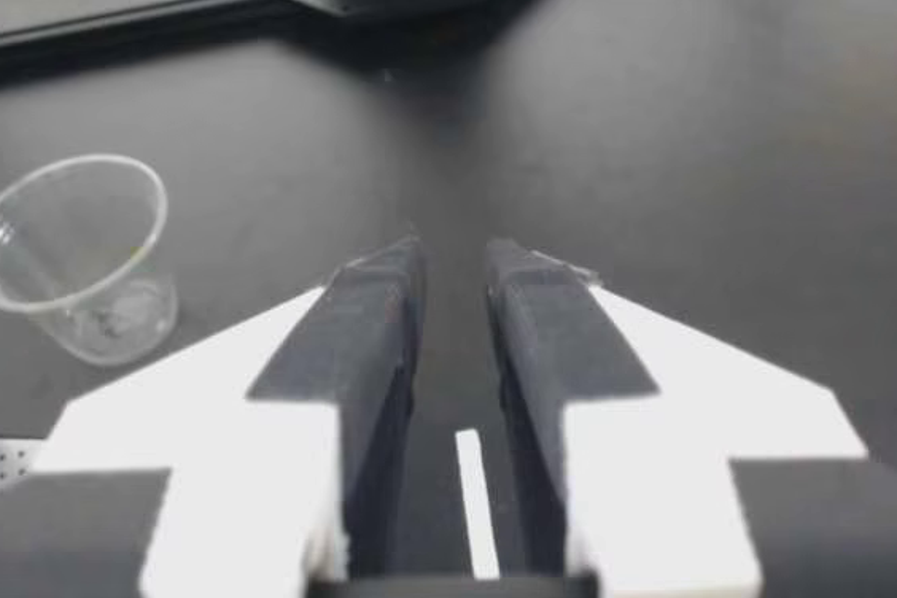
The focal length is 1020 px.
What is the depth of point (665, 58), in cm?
58.3
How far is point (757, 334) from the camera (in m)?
0.455
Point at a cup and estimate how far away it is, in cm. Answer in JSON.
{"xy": [59, 252], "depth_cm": 49.9}
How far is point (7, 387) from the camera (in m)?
0.488
